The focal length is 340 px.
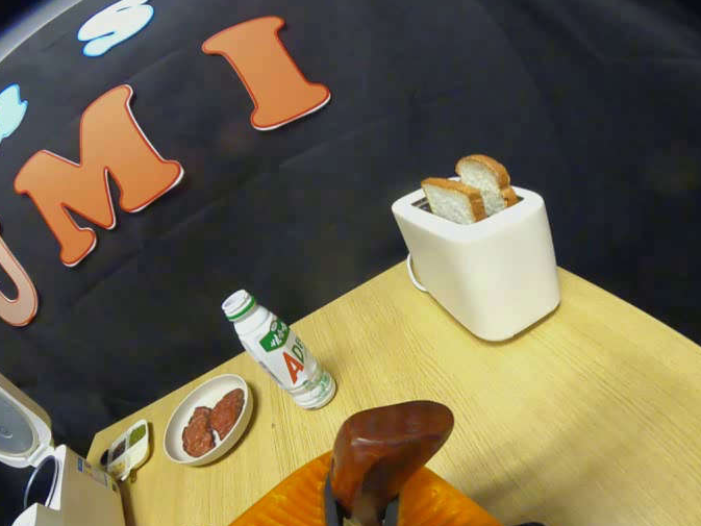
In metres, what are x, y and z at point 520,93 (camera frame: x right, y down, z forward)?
(0.359, -0.435, 0.571)

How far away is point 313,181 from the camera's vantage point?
2.100ft

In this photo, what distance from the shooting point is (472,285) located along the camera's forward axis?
0.306m

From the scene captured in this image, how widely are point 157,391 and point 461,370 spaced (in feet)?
2.565

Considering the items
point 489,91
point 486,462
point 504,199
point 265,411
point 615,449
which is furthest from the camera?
point 489,91

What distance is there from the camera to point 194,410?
18.86 inches

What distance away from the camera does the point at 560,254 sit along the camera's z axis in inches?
23.57

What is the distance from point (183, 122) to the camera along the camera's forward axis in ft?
1.761

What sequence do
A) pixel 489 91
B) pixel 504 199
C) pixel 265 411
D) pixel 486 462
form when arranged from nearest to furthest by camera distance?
pixel 486 462
pixel 504 199
pixel 265 411
pixel 489 91

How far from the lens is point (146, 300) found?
638 millimetres

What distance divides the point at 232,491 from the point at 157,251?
0.531 metres

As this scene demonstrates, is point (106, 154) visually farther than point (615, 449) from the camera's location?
Yes

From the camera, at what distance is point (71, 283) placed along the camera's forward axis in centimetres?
57.1

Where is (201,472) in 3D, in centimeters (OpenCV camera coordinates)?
(-22.1, 33.2, 35.4)

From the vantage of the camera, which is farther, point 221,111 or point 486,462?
point 221,111

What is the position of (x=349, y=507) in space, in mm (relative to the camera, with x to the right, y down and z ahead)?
(-1, 89, 81)

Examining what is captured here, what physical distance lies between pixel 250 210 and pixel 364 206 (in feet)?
0.748

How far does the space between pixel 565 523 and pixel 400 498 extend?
198 millimetres

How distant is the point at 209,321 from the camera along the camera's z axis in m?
0.689

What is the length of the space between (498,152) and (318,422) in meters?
0.677

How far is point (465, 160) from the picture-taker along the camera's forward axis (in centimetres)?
35.6

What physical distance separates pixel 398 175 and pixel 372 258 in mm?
211

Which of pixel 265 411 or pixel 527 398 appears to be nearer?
pixel 527 398
